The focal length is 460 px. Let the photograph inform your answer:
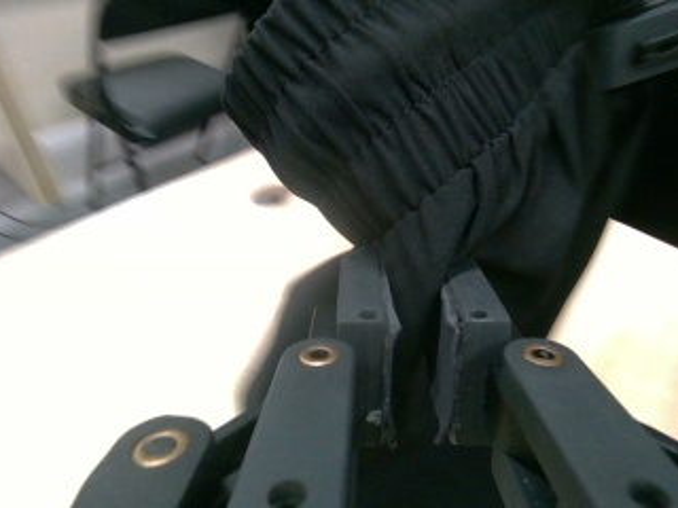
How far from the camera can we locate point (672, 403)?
0.337m

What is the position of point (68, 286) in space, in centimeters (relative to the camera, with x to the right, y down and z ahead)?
(-23.2, 2.8, 40.6)

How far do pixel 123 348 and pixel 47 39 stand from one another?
4.248ft

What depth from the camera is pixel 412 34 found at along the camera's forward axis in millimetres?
90

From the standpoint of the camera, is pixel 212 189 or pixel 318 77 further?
pixel 212 189

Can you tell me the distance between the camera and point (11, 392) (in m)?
0.331

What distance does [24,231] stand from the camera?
1.392 metres

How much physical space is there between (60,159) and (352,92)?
5.366 feet

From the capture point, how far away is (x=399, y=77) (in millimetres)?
90

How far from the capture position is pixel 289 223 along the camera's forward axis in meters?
0.482

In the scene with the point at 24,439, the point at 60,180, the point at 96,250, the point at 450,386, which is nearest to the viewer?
the point at 450,386

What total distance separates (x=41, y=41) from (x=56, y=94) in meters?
0.144

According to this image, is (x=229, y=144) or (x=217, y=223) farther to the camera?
(x=229, y=144)

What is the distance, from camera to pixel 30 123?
136.1 cm

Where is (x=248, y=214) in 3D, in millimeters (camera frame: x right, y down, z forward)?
(-94, -41, 489)

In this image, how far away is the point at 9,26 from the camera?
1.211 m

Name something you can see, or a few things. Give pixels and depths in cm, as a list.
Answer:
- gathered waistband [409,96]: 9.2 cm

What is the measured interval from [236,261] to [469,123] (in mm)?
348
